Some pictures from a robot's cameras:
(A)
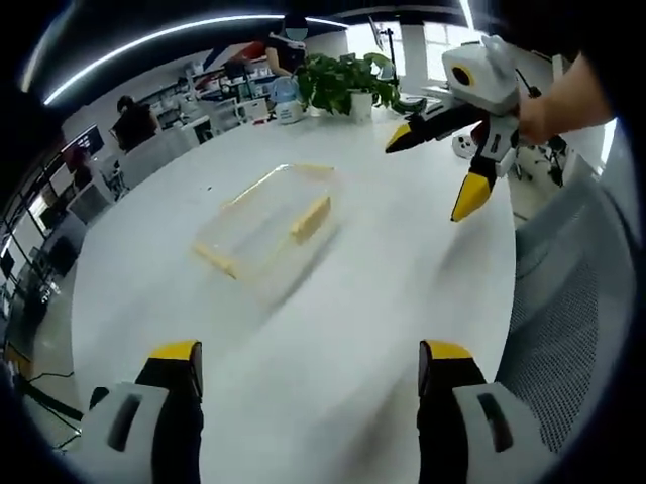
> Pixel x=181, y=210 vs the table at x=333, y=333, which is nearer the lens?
the table at x=333, y=333
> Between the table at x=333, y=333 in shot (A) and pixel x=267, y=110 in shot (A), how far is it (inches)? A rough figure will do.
131 inches
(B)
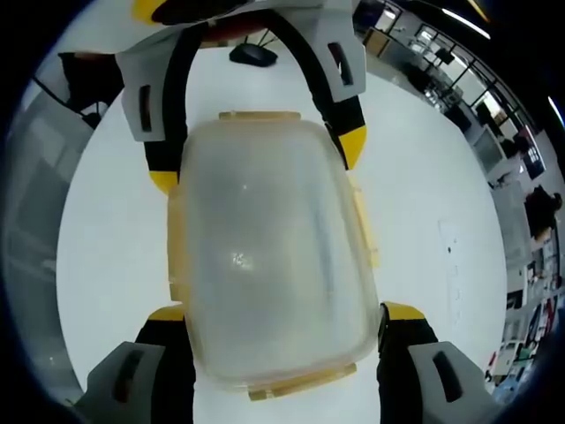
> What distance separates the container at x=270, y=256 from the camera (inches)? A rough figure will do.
6 inches
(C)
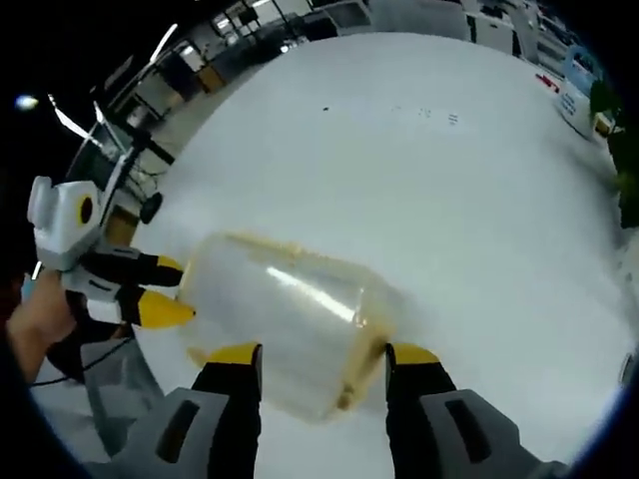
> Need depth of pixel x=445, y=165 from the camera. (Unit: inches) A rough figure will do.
8 inches
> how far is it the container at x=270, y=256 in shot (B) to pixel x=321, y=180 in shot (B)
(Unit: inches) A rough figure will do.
3 inches
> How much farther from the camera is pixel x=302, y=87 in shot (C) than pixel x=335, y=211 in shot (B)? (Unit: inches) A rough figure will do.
9 inches
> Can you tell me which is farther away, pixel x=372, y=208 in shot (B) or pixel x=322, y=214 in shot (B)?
pixel x=372, y=208 in shot (B)
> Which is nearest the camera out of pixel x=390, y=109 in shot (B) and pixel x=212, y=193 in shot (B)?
pixel x=212, y=193 in shot (B)
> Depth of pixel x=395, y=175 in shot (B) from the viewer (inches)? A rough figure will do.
9 inches
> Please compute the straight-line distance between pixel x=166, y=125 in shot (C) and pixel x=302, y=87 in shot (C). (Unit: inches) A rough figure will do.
206 inches
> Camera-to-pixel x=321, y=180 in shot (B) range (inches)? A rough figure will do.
6 inches
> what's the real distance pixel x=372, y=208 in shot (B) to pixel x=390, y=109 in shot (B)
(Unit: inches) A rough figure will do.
11 inches
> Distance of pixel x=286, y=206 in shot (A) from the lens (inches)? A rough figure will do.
13 inches
